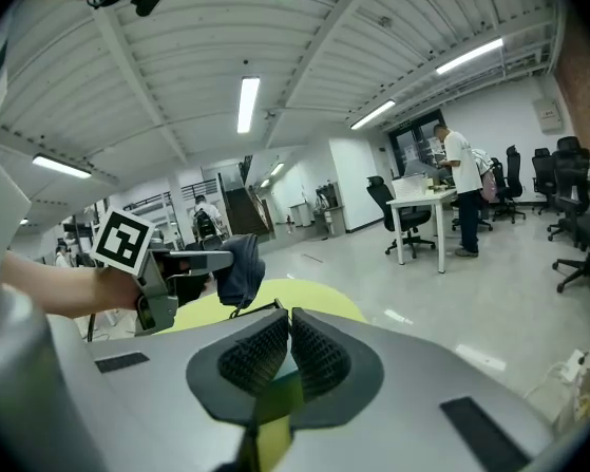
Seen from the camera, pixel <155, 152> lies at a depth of 2.43 m.
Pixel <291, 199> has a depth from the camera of 5.46 m.
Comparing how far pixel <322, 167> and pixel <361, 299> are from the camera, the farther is pixel <322, 167>.
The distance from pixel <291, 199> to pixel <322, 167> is 1.77 m.
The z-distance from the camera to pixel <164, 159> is 2.83 m.
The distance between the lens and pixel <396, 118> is 3.50 m.
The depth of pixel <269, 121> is 2.92 m.
